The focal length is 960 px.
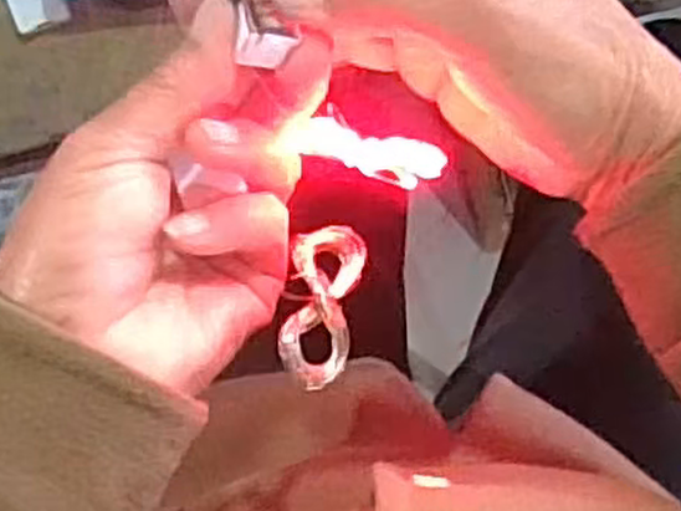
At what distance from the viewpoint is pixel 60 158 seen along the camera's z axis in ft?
0.852

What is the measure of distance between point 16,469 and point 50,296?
44 mm

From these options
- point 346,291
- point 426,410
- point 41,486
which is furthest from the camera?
point 426,410

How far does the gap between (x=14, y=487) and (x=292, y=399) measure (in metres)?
0.207

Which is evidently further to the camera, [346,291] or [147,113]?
[346,291]

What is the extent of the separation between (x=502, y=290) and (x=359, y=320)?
0.123 m

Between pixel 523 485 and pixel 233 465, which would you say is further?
pixel 233 465

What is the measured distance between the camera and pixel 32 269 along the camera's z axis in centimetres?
25.2

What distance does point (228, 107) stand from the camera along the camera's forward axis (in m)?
0.294

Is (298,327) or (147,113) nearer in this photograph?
(147,113)

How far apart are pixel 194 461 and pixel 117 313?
0.186 meters

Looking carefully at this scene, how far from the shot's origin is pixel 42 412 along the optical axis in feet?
0.807

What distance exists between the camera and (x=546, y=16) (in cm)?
24.7

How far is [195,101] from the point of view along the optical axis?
266mm

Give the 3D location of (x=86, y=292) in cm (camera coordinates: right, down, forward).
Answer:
(-6.6, 1.0, 25.1)

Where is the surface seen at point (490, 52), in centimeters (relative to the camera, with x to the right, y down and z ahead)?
(3.9, -5.3, 25.2)

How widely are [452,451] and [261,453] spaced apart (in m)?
0.092

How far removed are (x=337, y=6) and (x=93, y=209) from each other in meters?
0.084

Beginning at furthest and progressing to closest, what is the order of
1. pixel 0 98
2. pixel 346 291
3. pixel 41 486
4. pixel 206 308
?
pixel 0 98 → pixel 346 291 → pixel 206 308 → pixel 41 486

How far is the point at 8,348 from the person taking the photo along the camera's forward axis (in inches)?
9.65

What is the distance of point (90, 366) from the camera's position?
0.247 meters

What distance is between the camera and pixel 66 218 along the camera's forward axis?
0.253 metres

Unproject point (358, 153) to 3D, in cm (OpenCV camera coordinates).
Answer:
(0.6, -3.1, 29.3)
